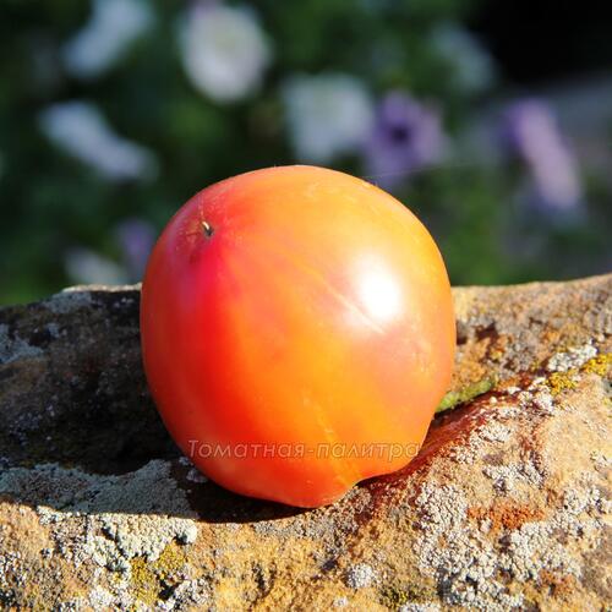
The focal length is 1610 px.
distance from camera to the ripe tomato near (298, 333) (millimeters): 407
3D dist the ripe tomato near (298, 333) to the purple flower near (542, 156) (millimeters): 352
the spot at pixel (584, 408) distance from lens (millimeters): 437
